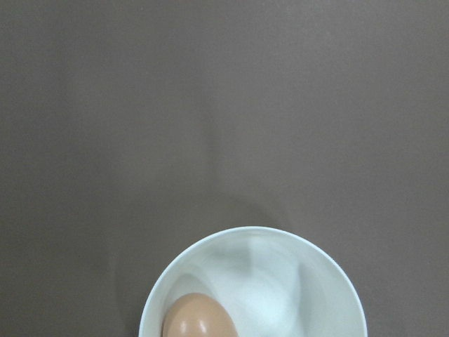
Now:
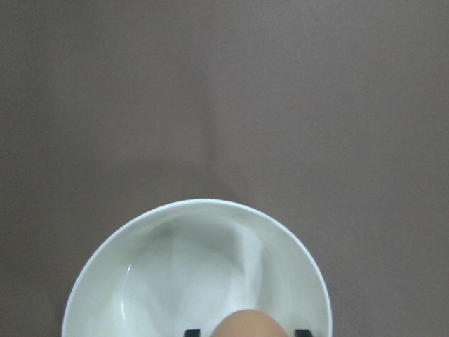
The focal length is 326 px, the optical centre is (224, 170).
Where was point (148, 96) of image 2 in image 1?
[193, 135]
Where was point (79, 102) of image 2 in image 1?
[136, 143]
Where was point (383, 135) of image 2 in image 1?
[405, 156]
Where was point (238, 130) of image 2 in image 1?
[272, 159]
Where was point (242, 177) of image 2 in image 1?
[277, 201]
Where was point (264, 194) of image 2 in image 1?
[297, 215]
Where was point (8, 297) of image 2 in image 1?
[84, 310]
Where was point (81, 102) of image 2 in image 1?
[137, 143]
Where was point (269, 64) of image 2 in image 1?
[297, 100]
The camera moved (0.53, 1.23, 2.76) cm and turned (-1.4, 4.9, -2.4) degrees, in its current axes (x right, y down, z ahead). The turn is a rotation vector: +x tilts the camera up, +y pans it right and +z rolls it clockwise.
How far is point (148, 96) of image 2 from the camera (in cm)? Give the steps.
Same point in image 1: (193, 135)
Lens distortion: small
Without the rotation = (193, 135) rotated by (1.4, -4.9, 2.4) degrees = (166, 125)
Disparity in y = 125 - 96 = 29 px
Pixels from centre = 125 - 170 = -45 px
Depth = (focal length * move down - pixels from centre * move ahead) / disparity = (326 * 1.23 - (-45) * 2.76) / 29 = (400.98 - (-124.2)) / 29 = 525.18 / 29 = 18.1 cm
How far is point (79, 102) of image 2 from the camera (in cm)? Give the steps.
Same point in image 1: (136, 143)
Lens distortion: small
Without the rotation = (136, 143) rotated by (1.4, -4.9, 2.4) degrees = (106, 130)
Disparity in y = 130 - 102 = 28 px
Pixels from centre = 130 - 170 = -40 px
Depth = (focal length * move down - pixels from centre * move ahead) / disparity = (326 * 1.23 - (-40) * 2.76) / 28 = (400.98 - (-110.4)) / 28 = 511.38 / 28 = 18.3 cm
